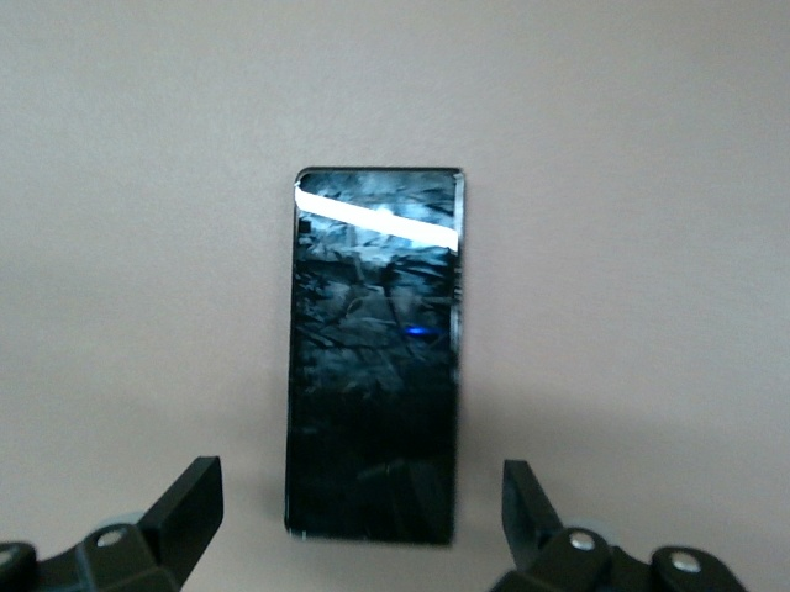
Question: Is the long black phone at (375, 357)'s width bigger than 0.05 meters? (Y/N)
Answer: Y

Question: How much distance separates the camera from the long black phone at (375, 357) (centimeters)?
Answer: Around 20.0 centimeters

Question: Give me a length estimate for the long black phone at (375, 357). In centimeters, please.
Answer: Around 15.6 centimeters

